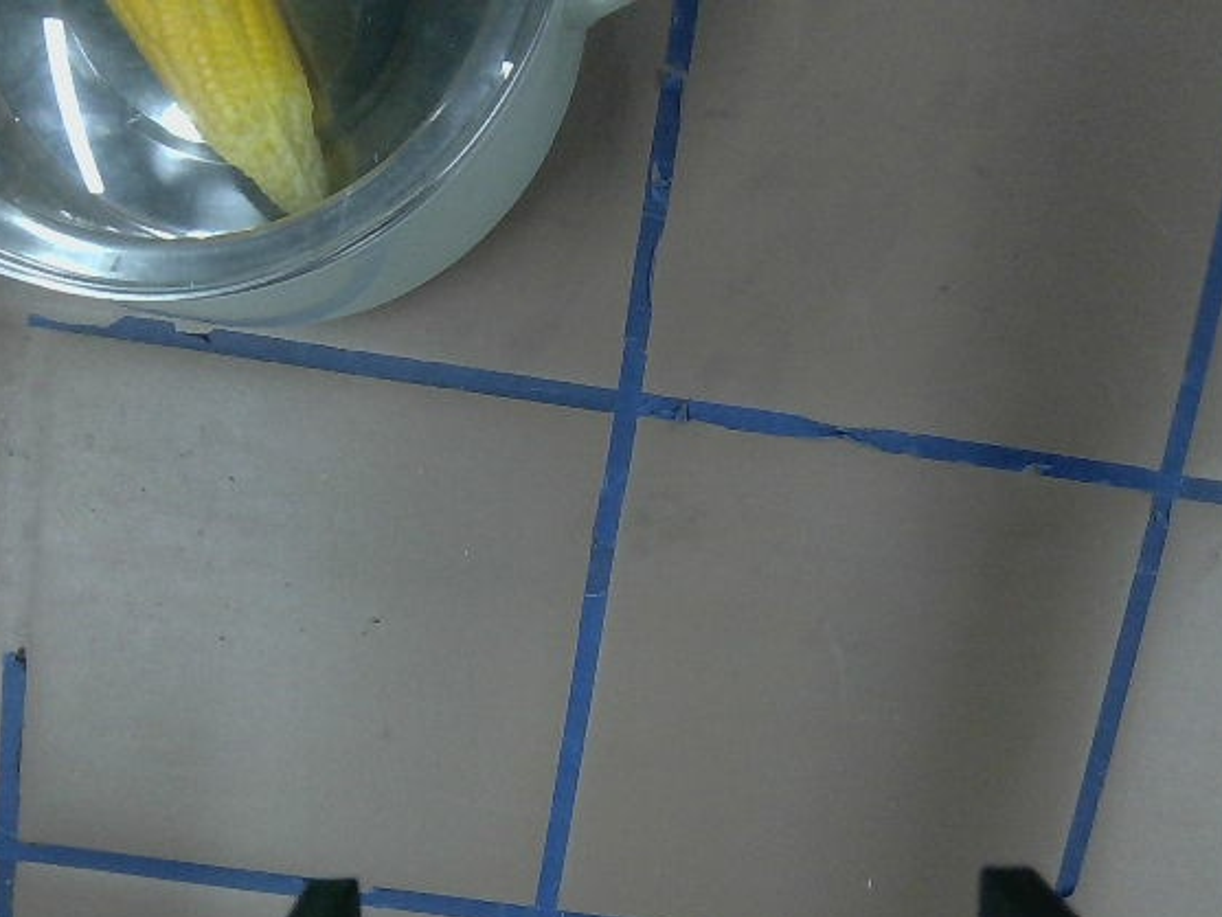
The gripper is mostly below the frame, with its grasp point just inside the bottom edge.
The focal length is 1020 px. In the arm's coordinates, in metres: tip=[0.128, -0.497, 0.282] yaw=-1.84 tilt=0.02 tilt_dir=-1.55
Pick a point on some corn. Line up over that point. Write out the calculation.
Corn: at (233, 80)
Where the gripper would land: (603, 592)
Offset right in the image ≈ -0.115 m
Offset up in the image ≈ 0.182 m
Image right, in the arm's axes = (cos(yaw), sin(yaw)) = (cos(-1.84), sin(-1.84)) = (-0.266, -0.964)
Image up, in the arm's axes = (-sin(yaw), cos(yaw)) = (0.964, -0.266)
Move = offset right · image right + offset up · image up = -0.115 · (-0.266, -0.964) + 0.182 · (0.964, -0.266) = (0.206, 0.062) m
Goal = tip + move = (0.128, -0.497) + (0.206, 0.062) = (0.334, -0.435) m
Length of the move = √(0.206² + 0.062²) = 0.215 m
Lined up already (within 0.02 m)? 0.215 ≥ 0.02, so no
